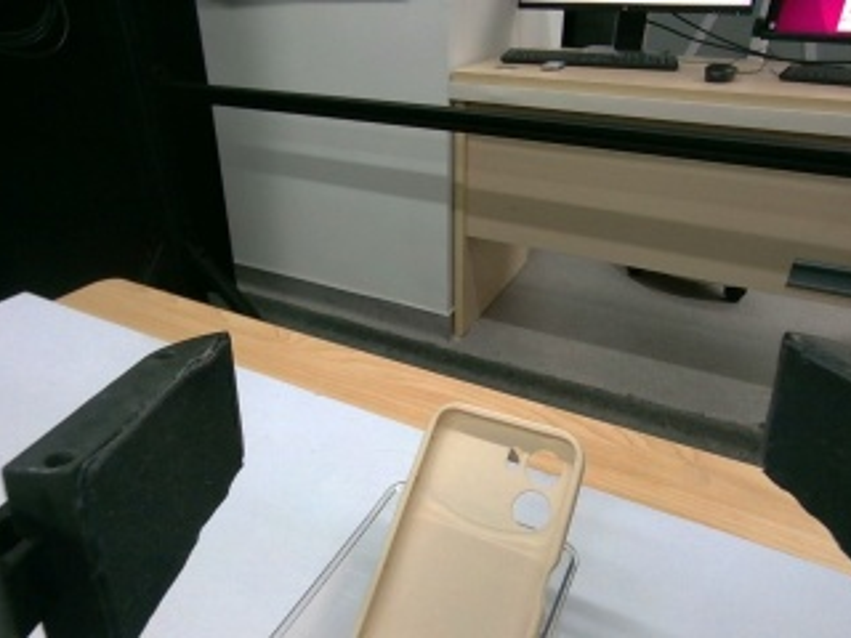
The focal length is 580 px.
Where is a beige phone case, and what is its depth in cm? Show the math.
Location: (482, 519)
Endpoints: (397, 514), (556, 559)
Apparent size = sqrt((556 - 397)**2 + (559 - 514)**2) = 165 px
Physical size ~ 7.9 cm
Distance = focal length * physical size / apparent size = 580 * 7.9 / 165 = 27.8 cm
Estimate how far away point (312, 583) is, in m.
0.319
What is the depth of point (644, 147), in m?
0.947
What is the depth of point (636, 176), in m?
1.301
